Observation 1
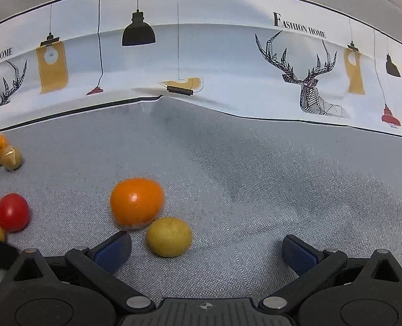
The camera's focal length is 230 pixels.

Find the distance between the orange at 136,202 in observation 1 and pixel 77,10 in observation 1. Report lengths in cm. 37.6 centimeters.
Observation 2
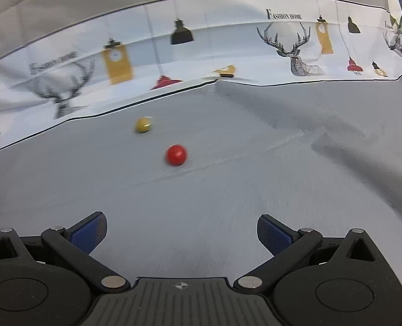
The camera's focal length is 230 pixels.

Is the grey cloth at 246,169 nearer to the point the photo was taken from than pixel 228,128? Yes.
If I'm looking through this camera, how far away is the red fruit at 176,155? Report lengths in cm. 33.1 centimeters.
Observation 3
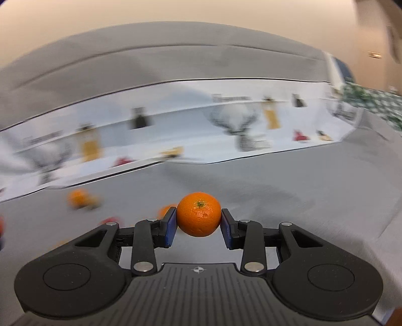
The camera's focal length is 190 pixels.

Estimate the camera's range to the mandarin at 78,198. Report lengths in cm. 31.7 centimeters.
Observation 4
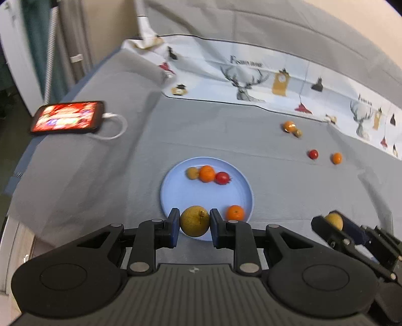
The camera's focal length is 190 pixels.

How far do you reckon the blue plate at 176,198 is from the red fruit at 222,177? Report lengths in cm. 11.2 centimeters.
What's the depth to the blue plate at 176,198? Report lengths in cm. 39.3 centimeters.
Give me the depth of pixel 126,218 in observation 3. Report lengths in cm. 30.7 centimeters.
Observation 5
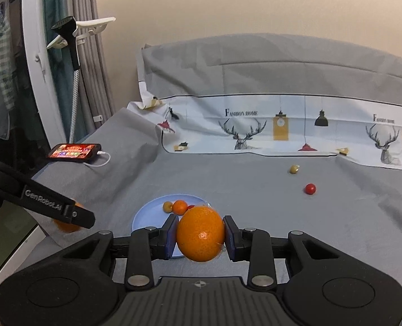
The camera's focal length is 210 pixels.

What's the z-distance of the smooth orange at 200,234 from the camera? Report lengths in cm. 11.4 centimeters.
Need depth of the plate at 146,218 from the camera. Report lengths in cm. 49.2 centimeters.
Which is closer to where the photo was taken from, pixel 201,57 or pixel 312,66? Pixel 312,66.
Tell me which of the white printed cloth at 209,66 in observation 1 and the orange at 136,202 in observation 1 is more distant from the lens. The white printed cloth.
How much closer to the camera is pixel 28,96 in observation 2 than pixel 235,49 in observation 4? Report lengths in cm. 10.2 centimeters.
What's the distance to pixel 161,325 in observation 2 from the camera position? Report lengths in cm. 4.2 centimeters.
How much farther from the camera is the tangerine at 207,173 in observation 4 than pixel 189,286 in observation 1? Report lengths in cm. 30.0 centimeters.
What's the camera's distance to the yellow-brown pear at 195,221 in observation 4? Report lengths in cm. 12.6 centimeters.
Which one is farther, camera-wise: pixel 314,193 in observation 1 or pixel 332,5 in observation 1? Pixel 332,5 in observation 1.
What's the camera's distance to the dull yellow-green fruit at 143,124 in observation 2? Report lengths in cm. 38.6 centimeters.
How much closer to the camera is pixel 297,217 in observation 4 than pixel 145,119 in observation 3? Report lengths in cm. 11.1 centimeters.
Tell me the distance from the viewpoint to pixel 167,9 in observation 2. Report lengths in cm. 44.9 centimeters.
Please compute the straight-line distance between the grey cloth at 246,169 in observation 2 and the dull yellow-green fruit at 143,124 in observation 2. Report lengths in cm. 18.9 centimeters.
